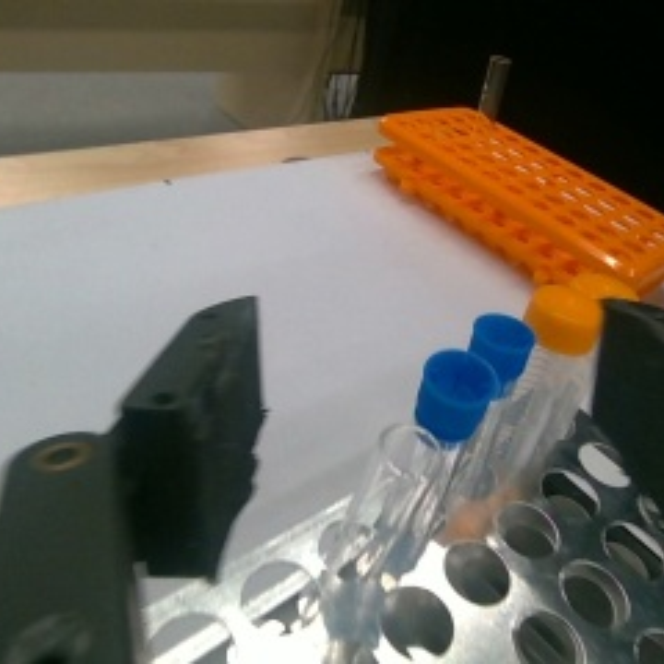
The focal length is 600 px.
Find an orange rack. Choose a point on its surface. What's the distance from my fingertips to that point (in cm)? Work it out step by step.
Where the fingertips would meet: at (421, 342), depth ≈ 11.2 cm
Orange rack: at (565, 228), depth ≈ 40.7 cm
Forward = object depth - fingertip depth = 40.7 - 11.2 = 29.5 cm
Right of the fingertips ≈ 12.5 cm
Down from the fingertips ≈ -7.2 cm
Total distance = √(forward² + right² + down²) = √(29.5² + 12.5² + (-7.2)²) = 32.8 cm
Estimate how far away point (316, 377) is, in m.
0.310
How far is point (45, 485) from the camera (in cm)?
6.3
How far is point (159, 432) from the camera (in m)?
0.071
